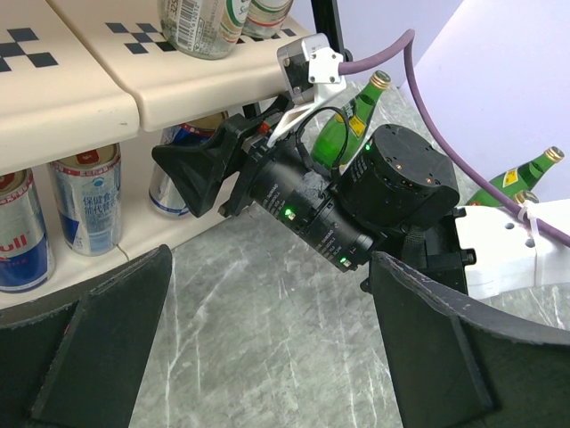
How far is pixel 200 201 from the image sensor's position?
0.996 feet

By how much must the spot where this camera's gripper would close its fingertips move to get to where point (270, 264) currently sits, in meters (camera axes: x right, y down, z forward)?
(-0.012, 0.045, 0.309)

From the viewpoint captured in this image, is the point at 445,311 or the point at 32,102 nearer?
the point at 445,311

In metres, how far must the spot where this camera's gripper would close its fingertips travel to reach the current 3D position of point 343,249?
0.132

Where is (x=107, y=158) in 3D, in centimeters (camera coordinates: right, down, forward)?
(-13.5, -4.4, 26.4)

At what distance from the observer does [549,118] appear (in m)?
0.701

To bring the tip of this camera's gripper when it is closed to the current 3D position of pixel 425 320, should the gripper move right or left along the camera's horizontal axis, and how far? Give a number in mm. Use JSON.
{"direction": "right", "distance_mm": 44}

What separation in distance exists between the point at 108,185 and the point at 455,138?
84.0 cm

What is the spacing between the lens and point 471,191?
0.776m

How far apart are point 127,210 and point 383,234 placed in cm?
28.6

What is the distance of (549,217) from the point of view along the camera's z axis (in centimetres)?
25.4

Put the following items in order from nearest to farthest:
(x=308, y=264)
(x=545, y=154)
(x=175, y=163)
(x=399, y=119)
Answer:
(x=175, y=163) < (x=308, y=264) < (x=545, y=154) < (x=399, y=119)

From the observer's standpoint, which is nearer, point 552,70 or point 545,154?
point 545,154

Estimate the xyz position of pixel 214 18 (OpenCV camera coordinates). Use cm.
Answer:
(-4.7, -13.4, 23.5)

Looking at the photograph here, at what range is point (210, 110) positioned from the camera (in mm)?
250

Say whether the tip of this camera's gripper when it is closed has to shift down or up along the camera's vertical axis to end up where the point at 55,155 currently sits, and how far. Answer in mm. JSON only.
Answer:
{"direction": "up", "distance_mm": 50}

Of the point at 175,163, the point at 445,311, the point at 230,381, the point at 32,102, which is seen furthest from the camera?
the point at 230,381

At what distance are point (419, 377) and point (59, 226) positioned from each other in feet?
1.222

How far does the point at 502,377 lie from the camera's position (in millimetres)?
60

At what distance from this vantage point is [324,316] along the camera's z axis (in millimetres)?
444

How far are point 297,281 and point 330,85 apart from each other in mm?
284

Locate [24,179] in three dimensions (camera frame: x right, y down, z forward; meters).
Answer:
(-0.172, -0.024, 0.228)

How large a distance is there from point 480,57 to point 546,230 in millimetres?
708

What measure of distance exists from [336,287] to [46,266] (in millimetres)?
334

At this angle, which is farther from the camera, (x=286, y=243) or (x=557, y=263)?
(x=286, y=243)

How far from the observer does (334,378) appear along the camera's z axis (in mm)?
401

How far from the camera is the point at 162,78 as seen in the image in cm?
23.3
